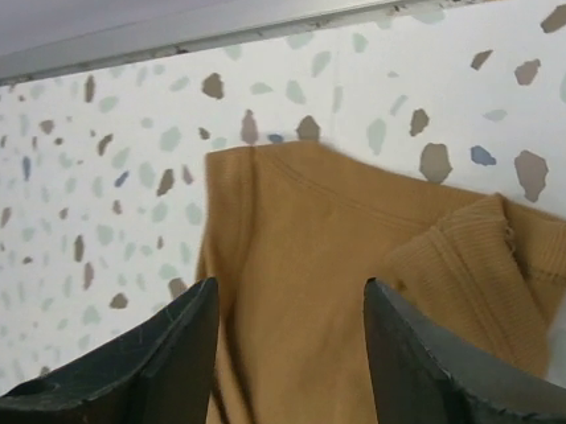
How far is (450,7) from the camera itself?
0.233 m

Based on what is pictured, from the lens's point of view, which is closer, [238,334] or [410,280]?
[410,280]

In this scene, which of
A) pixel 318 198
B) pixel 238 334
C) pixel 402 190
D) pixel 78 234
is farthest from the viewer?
pixel 78 234

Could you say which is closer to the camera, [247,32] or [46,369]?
[247,32]

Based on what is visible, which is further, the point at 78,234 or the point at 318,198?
the point at 78,234

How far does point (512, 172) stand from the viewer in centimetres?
21.1

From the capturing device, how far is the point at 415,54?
23.8 centimetres

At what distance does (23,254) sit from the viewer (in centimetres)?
43.7

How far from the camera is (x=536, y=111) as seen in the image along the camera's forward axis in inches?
8.16

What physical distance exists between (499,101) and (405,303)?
0.436ft

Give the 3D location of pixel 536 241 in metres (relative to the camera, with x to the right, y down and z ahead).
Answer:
(0.098, 0.011, 0.198)

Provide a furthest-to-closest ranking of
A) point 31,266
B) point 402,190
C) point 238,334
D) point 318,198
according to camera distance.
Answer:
1. point 31,266
2. point 238,334
3. point 318,198
4. point 402,190

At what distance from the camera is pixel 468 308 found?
20.1 cm

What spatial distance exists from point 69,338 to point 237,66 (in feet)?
0.795

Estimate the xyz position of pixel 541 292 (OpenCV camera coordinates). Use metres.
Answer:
(0.099, 0.031, 0.195)

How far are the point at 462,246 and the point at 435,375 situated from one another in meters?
0.134

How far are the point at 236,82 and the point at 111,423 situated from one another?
0.856 feet

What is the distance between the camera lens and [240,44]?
31.1 centimetres

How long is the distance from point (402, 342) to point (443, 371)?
0.016m

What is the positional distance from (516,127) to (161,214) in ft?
0.711

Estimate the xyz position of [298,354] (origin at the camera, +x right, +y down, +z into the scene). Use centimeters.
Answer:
(0.8, 7.4, 26.6)

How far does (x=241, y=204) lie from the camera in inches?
11.19

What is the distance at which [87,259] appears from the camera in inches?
15.06
